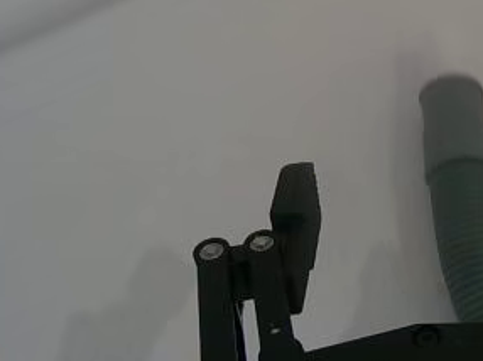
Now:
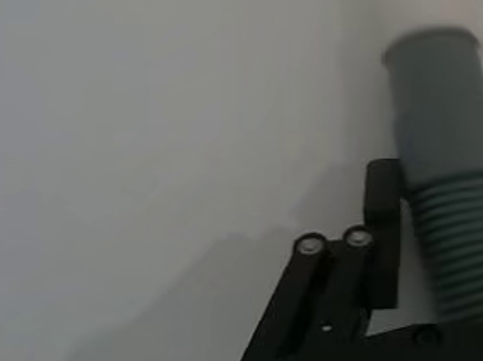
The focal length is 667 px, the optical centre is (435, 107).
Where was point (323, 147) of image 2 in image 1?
[383, 160]
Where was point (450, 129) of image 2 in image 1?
[463, 135]
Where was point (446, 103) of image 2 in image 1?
[462, 121]
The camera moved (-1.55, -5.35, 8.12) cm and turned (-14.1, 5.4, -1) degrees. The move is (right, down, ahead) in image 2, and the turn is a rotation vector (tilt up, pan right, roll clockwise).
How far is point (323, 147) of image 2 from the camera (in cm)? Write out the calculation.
Same point in image 1: (383, 160)
Lens distortion: small
With the camera's turn undone = (383, 160) rotated by (14.1, -5.4, 1) degrees = (318, -7)
Disparity in y = -7 - 147 = -154 px
Pixels from centre = -7 - 107 = -114 px
Depth = (focal length · move down - pixels from centre · move ahead) / disparity = (667 · (-5.35) - (-114) · 8.12) / (-154) = (-3568.45 - (-925.68)) / (-154) = -2642.77 / (-154) = 17.2 cm
